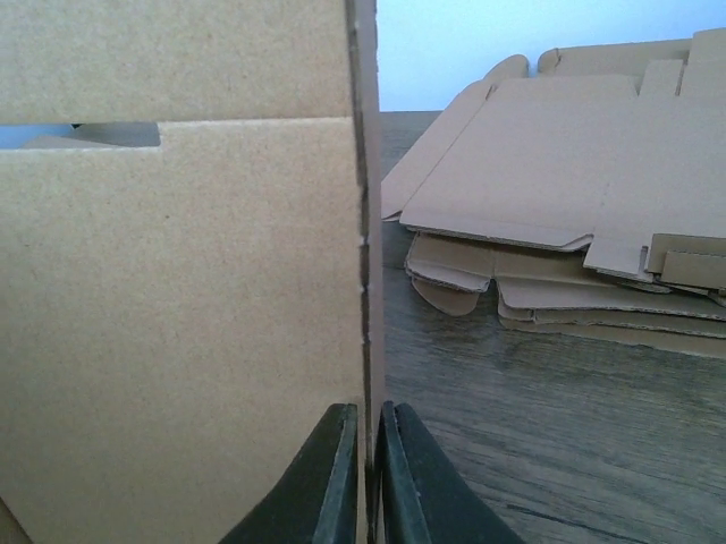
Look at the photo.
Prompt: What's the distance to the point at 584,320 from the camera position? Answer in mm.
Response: about 229 millimetres

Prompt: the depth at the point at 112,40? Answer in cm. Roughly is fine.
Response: about 7 centimetres

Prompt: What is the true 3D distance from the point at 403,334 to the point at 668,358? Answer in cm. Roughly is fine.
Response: about 15 centimetres

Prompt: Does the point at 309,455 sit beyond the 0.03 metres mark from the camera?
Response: yes

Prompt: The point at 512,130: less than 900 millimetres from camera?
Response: yes

